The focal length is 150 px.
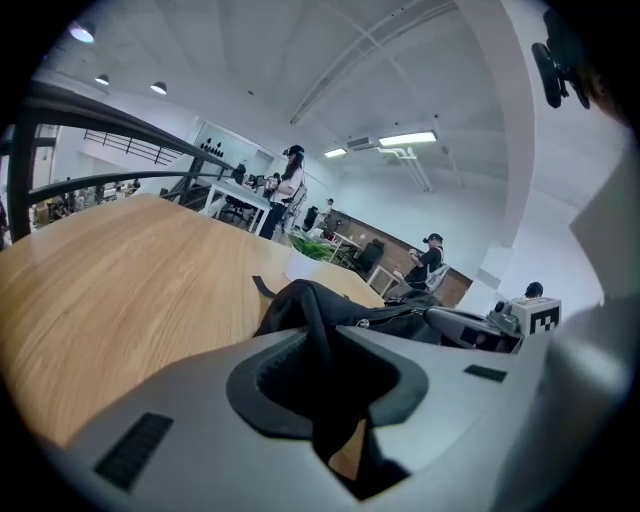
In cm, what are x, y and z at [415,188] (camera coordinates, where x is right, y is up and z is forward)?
(232.7, 161.6, 316.0)

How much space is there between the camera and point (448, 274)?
2.300 meters

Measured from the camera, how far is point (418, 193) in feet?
10.103

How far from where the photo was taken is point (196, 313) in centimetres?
19.0

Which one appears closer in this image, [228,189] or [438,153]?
[228,189]

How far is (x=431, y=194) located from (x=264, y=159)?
18.611ft

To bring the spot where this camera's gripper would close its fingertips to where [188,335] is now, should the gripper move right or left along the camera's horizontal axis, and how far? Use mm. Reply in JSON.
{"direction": "left", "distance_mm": 189}

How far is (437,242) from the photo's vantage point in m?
1.844

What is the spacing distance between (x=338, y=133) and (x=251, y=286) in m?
5.120

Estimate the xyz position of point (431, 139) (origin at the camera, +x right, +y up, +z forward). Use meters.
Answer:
(1.661, 1.721, 1.616)

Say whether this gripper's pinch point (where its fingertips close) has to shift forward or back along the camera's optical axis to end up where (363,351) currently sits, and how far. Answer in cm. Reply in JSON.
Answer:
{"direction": "back", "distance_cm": 3.3}

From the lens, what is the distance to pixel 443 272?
5.649ft

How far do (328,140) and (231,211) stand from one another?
4040 mm

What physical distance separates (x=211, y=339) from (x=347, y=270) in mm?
829

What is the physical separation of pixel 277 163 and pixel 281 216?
4.337 m

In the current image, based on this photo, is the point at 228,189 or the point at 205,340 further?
the point at 228,189

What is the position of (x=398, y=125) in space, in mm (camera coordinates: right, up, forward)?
(1581, 2615, 2290)

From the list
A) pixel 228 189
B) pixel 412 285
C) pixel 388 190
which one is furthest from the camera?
pixel 388 190

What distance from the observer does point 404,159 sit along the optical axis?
8.069ft

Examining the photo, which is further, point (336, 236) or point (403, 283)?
point (336, 236)

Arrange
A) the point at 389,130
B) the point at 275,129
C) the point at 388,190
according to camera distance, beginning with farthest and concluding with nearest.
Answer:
the point at 275,129, the point at 388,190, the point at 389,130

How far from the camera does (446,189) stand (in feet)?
8.333

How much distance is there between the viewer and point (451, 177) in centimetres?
240.3

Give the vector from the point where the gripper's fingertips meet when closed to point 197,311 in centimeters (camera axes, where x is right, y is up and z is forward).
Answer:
(-20.4, -3.8, 8.4)

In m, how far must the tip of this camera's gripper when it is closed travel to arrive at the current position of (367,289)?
0.744

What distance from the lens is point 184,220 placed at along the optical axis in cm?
40.0

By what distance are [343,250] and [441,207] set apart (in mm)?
2655
